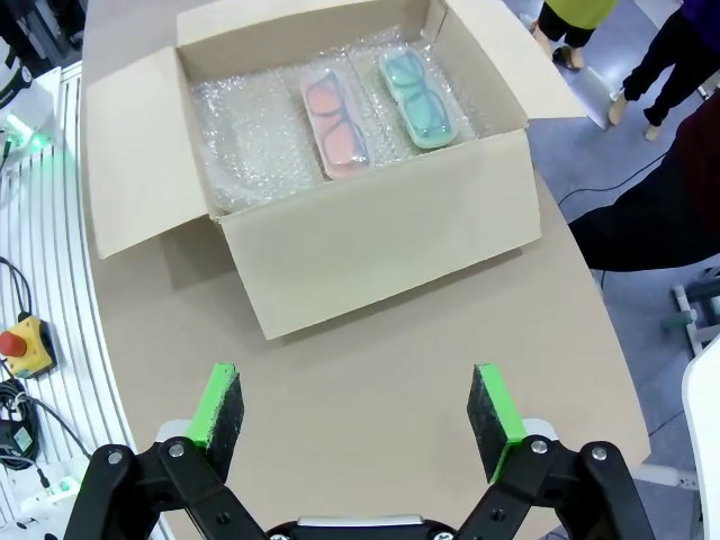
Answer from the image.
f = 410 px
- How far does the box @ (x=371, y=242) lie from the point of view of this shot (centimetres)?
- 39.7cm
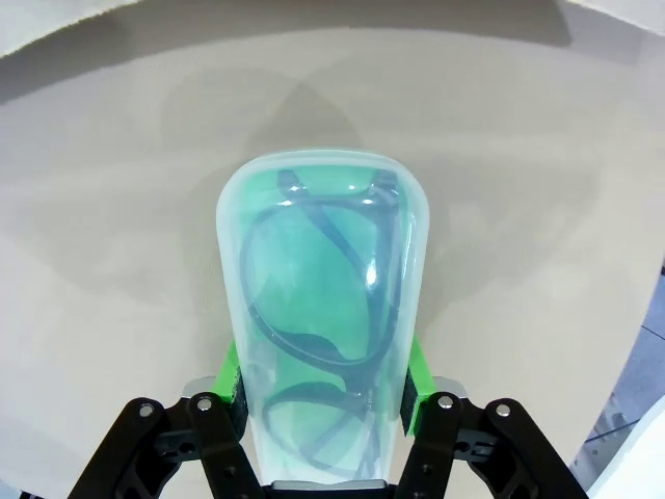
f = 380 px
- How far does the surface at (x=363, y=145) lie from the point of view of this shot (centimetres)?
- 12.3cm
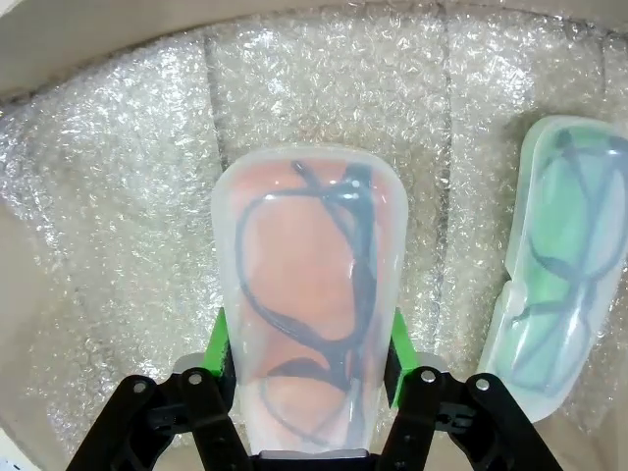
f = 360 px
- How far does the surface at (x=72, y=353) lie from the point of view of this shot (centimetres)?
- 17.6cm
